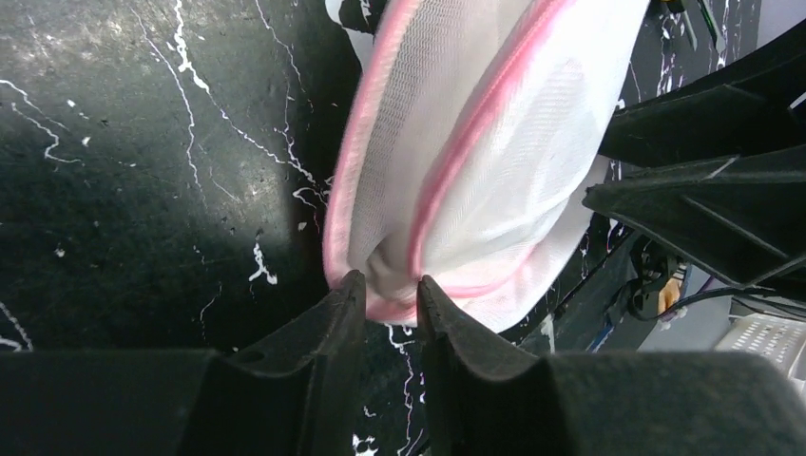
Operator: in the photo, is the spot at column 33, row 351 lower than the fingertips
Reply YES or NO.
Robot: YES.
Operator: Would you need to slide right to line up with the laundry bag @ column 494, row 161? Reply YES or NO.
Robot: YES
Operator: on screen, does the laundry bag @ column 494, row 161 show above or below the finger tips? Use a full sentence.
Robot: The laundry bag @ column 494, row 161 appears above the finger tips in the image.
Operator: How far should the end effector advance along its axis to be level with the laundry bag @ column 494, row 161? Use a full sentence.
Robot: The laundry bag @ column 494, row 161 lies ahead of the gripper tips, along the gripper axis, by 0.027 m.
